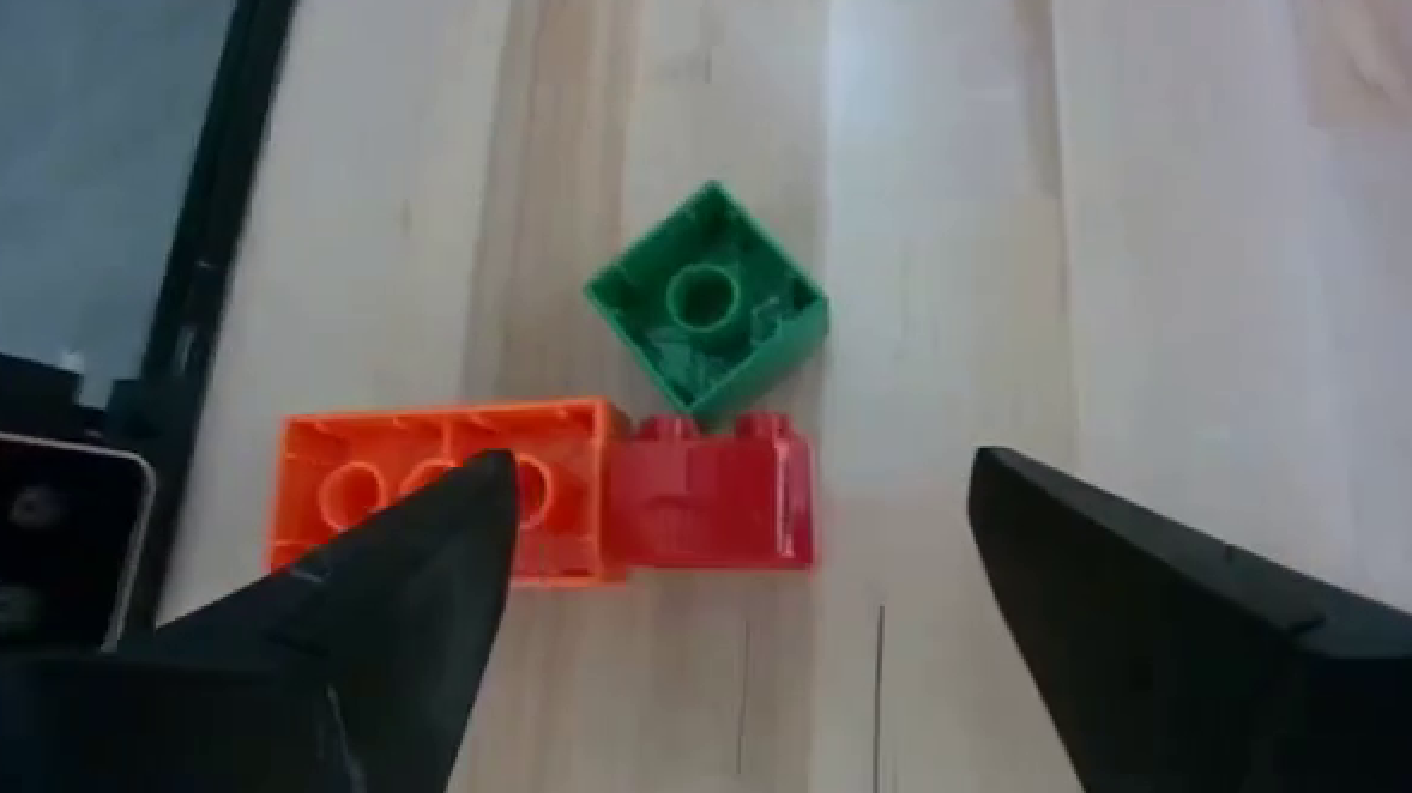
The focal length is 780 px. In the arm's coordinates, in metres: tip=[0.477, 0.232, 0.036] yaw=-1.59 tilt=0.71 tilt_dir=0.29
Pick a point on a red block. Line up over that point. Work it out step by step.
Red block: pixel (715, 501)
Where the gripper would land: (782, 506)
Gap right in the picture ≈ -0.011 m
Gap up in the picture ≈ 0.002 m
Picture right, in the arm's axes = (cos(yaw), sin(yaw)) = (cos(-1.59), sin(-1.59)) = (-0.019, -1.000)
Picture up, in the arm's axes = (-sin(yaw), cos(yaw)) = (1.000, -0.019)
Move = gap right * picture right + gap up * picture up = -0.011 * (-0.019, -1.000) + 0.002 * (1.000, -0.019) = (0.002, 0.011) m
Goal = tip + move = (0.477, 0.232) + (0.002, 0.011) = (0.479, 0.243) m
Length of the move = sqrt(0.002^2 + 0.011^2) = 0.011 m
Lined up to begin with (within 0.02 m)? 0.011 < 0.02, so yes
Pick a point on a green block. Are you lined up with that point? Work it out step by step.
Green block: pixel (706, 300)
Where the gripper would land: (782, 506)
Gap right in the picture ≈ -0.014 m
Gap up in the picture ≈ 0.039 m
Picture right, in the arm's axes = (cos(yaw), sin(yaw)) = (cos(-1.59), sin(-1.59)) = (-0.019, -1.000)
Picture up, in the arm's axes = (-sin(yaw), cos(yaw)) = (1.000, -0.019)
Move = gap right * picture right + gap up * picture up = -0.014 * (-0.019, -1.000) + 0.039 * (1.000, -0.019) = (0.039, 0.013) m
Goal = tip + move = (0.477, 0.232) + (0.039, 0.013) = (0.516, 0.245) m
Length of the move = sqrt(0.039^2 + 0.013^2) = 0.041 m
Lined up (within 0.02 m)? 0.041 >= 0.02, so no
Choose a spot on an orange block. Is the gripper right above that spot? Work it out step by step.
Orange block: pixel (418, 439)
Where the gripper would land: (782, 506)
Gap right in the picture ≈ -0.068 m
Gap up in the picture ≈ 0.015 m
Picture right, in the arm's axes = (cos(yaw), sin(yaw)) = (cos(-1.59), sin(-1.59)) = (-0.019, -1.000)
Picture up, in the arm's axes = (-sin(yaw), cos(yaw)) = (1.000, -0.019)
Move = gap right * picture right + gap up * picture up = -0.068 * (-0.019, -1.000) + 0.015 * (1.000, -0.019) = (0.016, 0.068) m
Goal = tip + move = (0.477, 0.232) + (0.016, 0.068) = (0.493, 0.300) m
Length of the move = sqrt(0.016^2 + 0.068^2) = 0.070 m
Lined up (within 0.02 m)? 0.070 >= 0.02, so no
